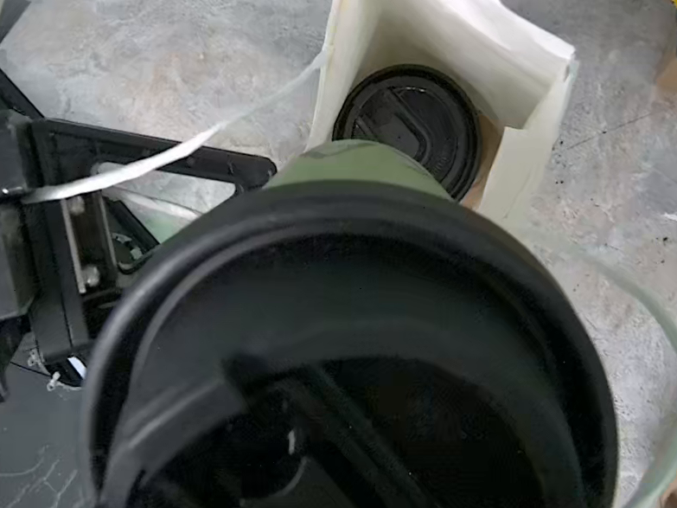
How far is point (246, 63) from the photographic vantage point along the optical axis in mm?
509

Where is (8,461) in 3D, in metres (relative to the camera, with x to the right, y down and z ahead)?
(-0.295, 0.170, 0.554)

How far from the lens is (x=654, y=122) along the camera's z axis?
16.61 inches

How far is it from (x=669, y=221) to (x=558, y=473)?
403mm

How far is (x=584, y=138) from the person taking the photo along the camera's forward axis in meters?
0.434

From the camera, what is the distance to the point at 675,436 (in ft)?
1.327

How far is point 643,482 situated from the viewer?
1.366 ft

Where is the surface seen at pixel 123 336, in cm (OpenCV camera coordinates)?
(-3.2, 1.1, 9.0)

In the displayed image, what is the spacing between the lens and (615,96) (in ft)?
1.409

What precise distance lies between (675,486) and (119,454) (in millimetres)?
401

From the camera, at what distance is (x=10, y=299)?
0.513 feet

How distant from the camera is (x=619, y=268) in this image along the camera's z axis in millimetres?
427

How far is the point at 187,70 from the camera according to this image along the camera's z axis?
20.67 inches

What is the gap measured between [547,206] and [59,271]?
0.362m

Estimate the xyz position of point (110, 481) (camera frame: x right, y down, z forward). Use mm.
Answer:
(-29, 27, 79)
